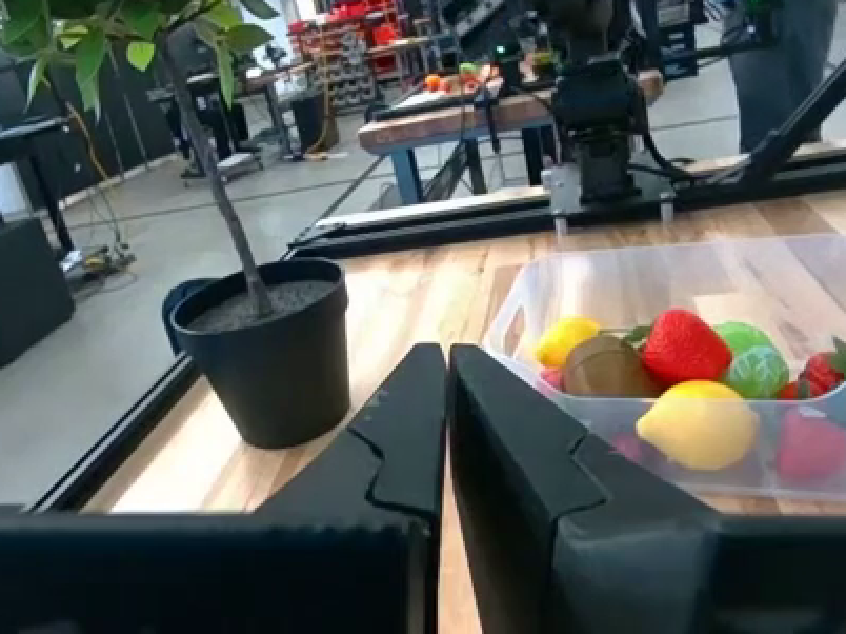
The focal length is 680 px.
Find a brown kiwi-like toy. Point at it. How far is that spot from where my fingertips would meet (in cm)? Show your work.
Where the fingertips would meet: at (458, 380), depth: about 11.0 cm
Brown kiwi-like toy: at (602, 371), depth: about 36.1 cm
Forward = object depth - fingertip depth = 36.1 - 11.0 = 25.1 cm
Right of the fingertips: about 10.0 cm
Down from the fingertips: about 4.0 cm
Straight-line distance = sqrt(forward^2 + right^2 + down^2) = sqrt(25.1^2 + 10.0^2 + 4.0^2) = 27.3 cm
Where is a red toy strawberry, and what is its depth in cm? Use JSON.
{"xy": [817, 445], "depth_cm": 29.2}
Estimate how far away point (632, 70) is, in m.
0.638
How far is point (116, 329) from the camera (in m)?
3.220
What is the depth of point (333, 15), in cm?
469.0
